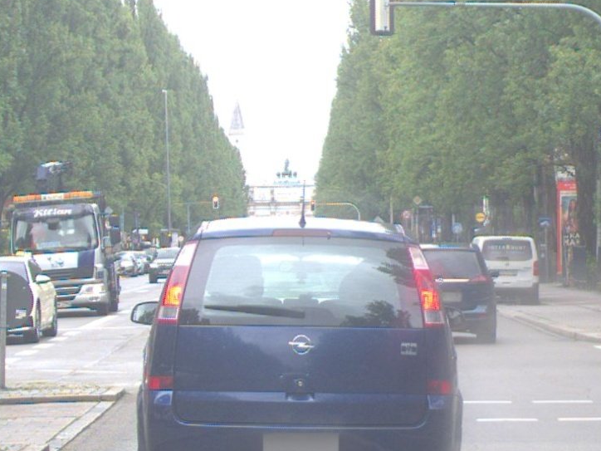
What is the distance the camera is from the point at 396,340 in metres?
13.8

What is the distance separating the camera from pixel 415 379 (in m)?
13.8

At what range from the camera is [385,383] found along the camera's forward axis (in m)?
13.8

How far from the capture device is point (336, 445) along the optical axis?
13760 mm

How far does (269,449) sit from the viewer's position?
13.6 meters

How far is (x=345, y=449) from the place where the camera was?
1372 centimetres
